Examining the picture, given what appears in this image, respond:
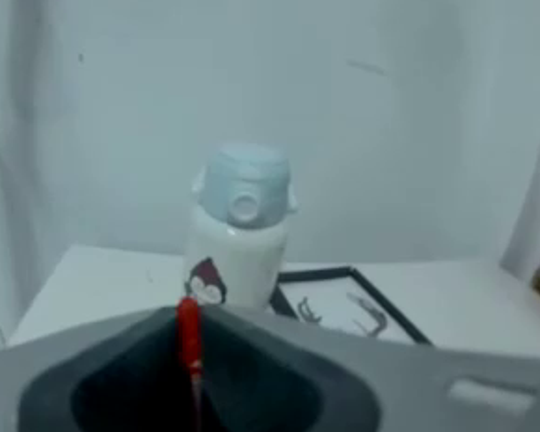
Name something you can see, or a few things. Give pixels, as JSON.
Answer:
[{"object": "thin red pen", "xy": [185, 330]}]

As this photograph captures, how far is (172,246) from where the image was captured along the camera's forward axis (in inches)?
18.76

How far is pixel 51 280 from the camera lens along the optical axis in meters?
0.24

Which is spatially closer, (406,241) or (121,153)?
(121,153)

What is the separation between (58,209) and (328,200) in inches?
19.14

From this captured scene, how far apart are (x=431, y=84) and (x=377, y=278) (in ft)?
1.28

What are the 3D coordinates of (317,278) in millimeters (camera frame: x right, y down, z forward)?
(62, 80, 379)

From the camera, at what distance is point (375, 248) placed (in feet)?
2.07

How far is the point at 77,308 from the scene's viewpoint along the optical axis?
22.5 cm

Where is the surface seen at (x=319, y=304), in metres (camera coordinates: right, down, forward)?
(0.058, 0.100, 0.333)

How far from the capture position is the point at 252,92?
1.363 feet

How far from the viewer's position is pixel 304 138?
1.562 feet

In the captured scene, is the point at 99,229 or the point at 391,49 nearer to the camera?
the point at 99,229

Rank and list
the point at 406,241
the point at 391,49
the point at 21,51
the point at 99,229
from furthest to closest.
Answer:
the point at 406,241, the point at 391,49, the point at 99,229, the point at 21,51

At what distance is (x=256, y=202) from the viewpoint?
0.19 m

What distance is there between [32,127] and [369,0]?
0.61 meters

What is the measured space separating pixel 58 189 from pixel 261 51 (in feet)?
1.33

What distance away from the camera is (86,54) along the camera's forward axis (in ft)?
1.00
